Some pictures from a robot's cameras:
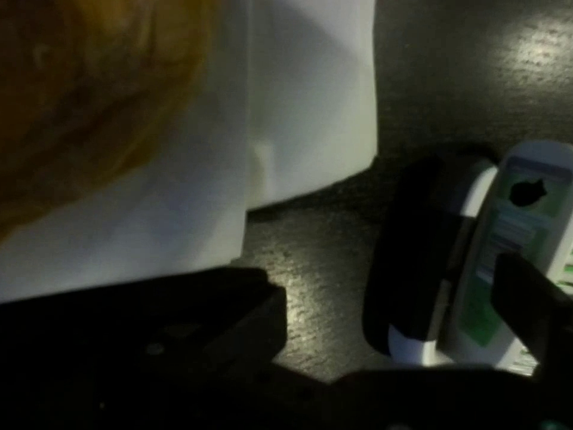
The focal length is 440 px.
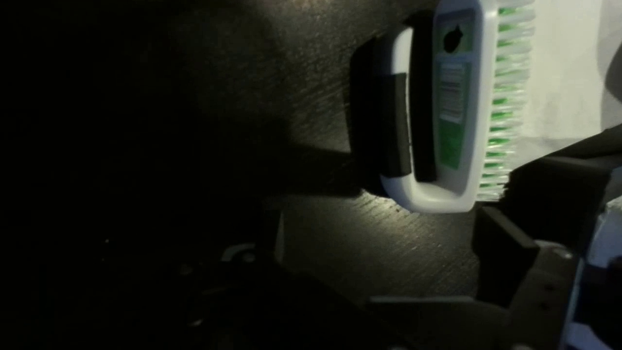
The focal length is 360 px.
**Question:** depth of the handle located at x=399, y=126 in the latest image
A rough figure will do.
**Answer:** Roughly 6 inches

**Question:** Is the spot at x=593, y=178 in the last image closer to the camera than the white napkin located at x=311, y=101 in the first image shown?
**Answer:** Nope

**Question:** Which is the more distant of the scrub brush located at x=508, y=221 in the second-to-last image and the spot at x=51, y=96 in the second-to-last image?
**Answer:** The scrub brush located at x=508, y=221 in the second-to-last image

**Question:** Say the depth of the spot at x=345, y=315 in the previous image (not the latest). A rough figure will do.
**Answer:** Roughly 6 inches

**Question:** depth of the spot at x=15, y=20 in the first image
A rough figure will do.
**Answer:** Roughly 3 inches

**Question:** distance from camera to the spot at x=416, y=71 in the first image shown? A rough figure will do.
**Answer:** Roughly 6 inches

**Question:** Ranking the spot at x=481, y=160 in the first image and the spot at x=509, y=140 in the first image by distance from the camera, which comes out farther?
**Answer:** The spot at x=509, y=140 in the first image

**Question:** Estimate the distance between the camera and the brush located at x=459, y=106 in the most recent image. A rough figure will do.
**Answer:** Roughly 6 inches

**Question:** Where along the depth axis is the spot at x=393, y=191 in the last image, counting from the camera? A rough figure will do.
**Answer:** Roughly 7 inches

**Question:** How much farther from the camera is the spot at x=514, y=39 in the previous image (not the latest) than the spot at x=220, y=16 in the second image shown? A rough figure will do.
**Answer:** 1 inch

